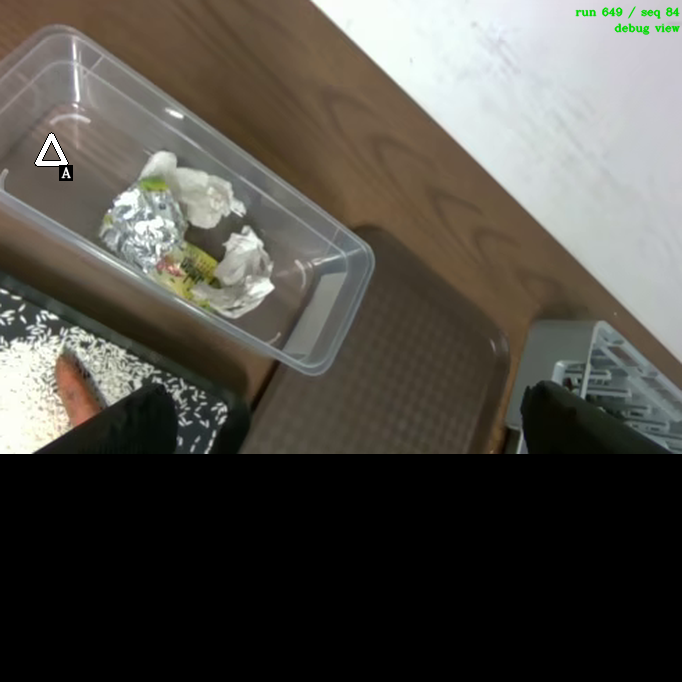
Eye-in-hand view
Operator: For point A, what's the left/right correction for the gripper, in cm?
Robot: For point A: 25.6 cm to the left.
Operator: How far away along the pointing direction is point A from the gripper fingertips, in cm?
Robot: Point A is 31.6 cm ahead.
